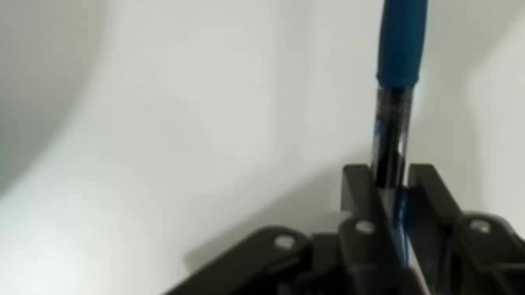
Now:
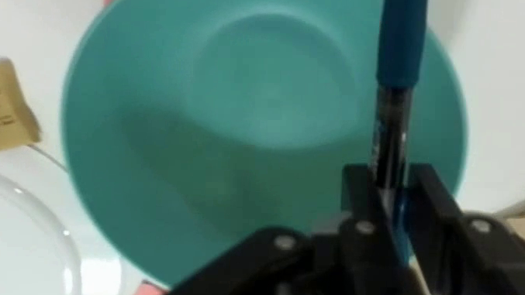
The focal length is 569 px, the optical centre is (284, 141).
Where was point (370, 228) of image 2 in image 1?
on the gripper
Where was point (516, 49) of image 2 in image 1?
[149, 159]
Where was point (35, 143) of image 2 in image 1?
out of view
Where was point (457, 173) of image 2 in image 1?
out of view
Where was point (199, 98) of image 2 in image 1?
out of view
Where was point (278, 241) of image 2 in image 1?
on the gripper
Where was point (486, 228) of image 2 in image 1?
on the gripper
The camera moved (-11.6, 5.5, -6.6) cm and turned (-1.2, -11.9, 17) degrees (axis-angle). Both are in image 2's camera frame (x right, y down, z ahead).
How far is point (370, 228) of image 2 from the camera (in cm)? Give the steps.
Match in image 1: it moves with the camera, so can't triangulate
Estimated depth ~ 12.7 cm
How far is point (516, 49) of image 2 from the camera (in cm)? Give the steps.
Match in image 1: (149, 159)
Lens distortion: small
With the camera's turn undone = (149, 159) rotated by (1.2, 11.9, -17) degrees = (277, 167)
Disparity in x = 277 - 516 = -239 px
Pixels from centre = 277 - 284 = -7 px
Depth = (focal length * move right - pixels from centre * move ahead) / disparity = (569 * (-11.6) - (-7) * (-6.6)) / (-239) = (-6600.4 - 46.2) / (-239) = -6646.6 / (-239) = 27.8 cm
